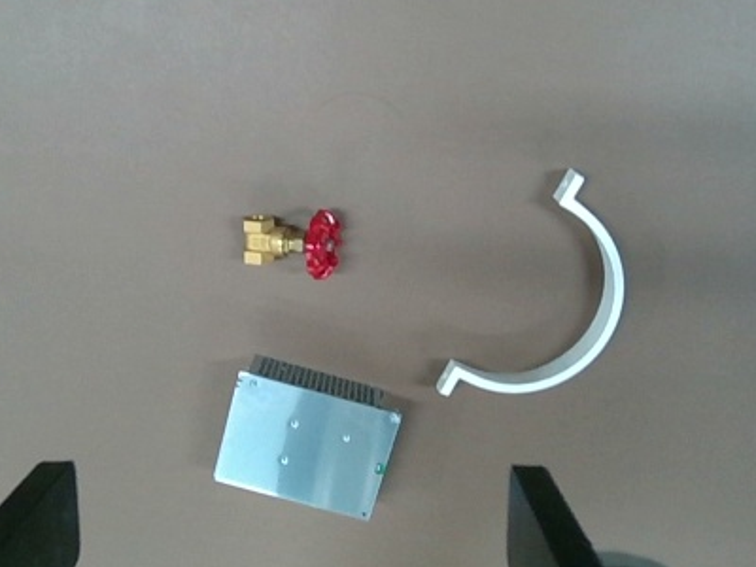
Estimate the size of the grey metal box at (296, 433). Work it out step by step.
Actual span ≈ 12.8 cm
Edge pixels: (229, 415), (387, 459)
Span in the image = sqrt((387 - 229)^2 + (459 - 415)^2) = 164 px
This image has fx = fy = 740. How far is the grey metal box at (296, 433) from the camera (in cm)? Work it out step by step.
Distance = focal length * actual span / span in the image = 740 * 12.8 / 164 = 57.8 cm
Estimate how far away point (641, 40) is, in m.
0.530
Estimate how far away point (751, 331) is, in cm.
57.3
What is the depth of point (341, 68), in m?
0.546
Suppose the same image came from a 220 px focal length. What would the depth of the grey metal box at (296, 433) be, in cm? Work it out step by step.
Distance = focal length * actual span / span in the image = 220 * 12.8 / 164 = 17.2 cm
